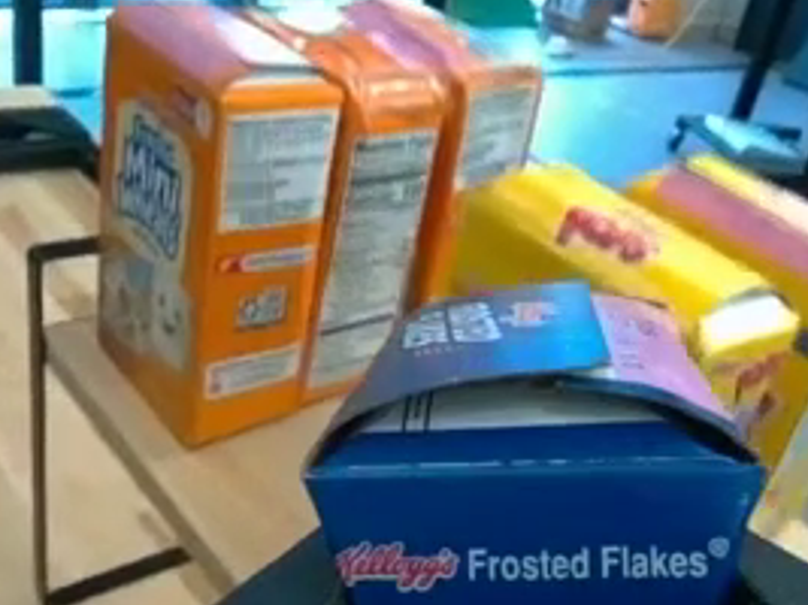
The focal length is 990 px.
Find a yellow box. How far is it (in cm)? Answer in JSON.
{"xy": [552, 228], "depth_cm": 22.5}
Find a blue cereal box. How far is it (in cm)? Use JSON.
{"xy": [531, 473], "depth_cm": 8.3}
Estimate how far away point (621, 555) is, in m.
0.084
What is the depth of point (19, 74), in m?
2.759
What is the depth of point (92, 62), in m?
3.396
